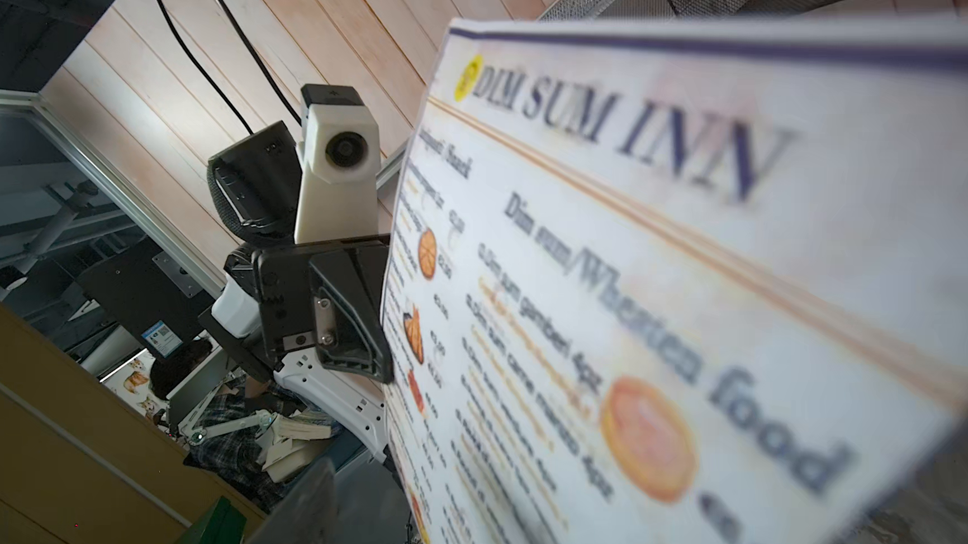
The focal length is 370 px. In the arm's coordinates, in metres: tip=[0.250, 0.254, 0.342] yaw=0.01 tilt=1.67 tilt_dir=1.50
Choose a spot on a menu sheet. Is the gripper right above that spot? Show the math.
Menu sheet: pixel (611, 194)
Where the gripper would land: (488, 500)
Error right in the picture ≈ 0.061 m
Error up in the picture ≈ -0.019 m (measured parallel to the ground, though from here the point appears above the landing spot)
Picture right, in the arm's axes = (cos(yaw), sin(yaw)) = (cos(0.01), sin(0.01)) = (1.000, 0.010)
Picture up, in the arm's axes = (-sin(yaw), cos(yaw)) = (-0.010, 1.000)
Move = error right * picture right + error up * picture up = 0.061 * (1.000, 0.010) + (-0.019) * (-0.010, 1.000) = (0.061, -0.018) m
New position = tip + move = (0.250, 0.254) + (0.061, -0.018) = (0.311, 0.236) m
Distance to move = sqrt(0.061^2 + (-0.018)^2) = 0.064 m
Lined up (within 0.02 m)? 0.064 >= 0.02, so no
